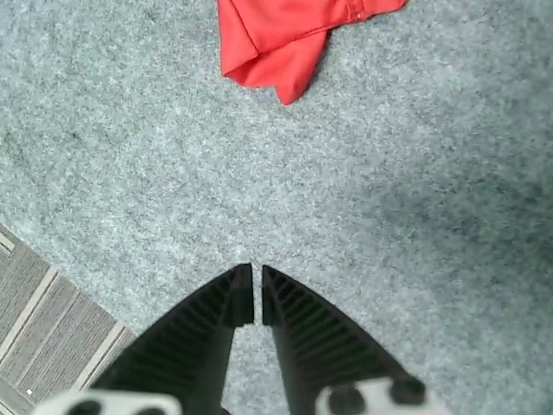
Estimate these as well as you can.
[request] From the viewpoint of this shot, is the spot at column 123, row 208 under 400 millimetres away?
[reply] yes
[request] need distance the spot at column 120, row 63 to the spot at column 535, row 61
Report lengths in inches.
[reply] about 8.4 inches
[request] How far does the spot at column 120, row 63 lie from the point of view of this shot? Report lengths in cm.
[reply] about 22.1 centimetres
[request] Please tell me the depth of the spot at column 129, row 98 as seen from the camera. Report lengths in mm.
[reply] about 223 millimetres
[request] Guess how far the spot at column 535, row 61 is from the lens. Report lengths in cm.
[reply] about 18.3 centimetres
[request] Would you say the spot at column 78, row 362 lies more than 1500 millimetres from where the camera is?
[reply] no
